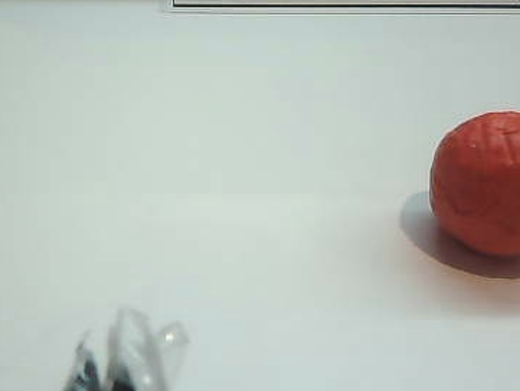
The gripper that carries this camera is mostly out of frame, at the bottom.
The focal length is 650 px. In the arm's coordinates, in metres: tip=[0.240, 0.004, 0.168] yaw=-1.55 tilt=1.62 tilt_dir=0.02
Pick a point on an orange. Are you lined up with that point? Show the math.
Orange: pixel (509, 183)
Going straight down, the gripper lands: below the picture
Offset right in the picture ≈ 0.169 m
Offset up in the picture ≈ 0.205 m
Picture right, in the arm's axes = (cos(yaw), sin(yaw)) = (cos(-1.55), sin(-1.55)) = (0.021, -1.000)
Picture up, in the arm's axes = (-sin(yaw), cos(yaw)) = (1.000, 0.021)
Move = offset right × picture right + offset up × picture up = 0.169 × (0.021, -1.000) + 0.205 × (1.000, 0.021) = (0.209, -0.165) m
Target = tip + move = (0.240, 0.004) + (0.209, -0.165) = (0.449, -0.161) m
Length of the move = √(0.209² + (-0.165)²) = 0.266 m
Lined up (within 0.02 m)? 0.266 ≥ 0.02, so no
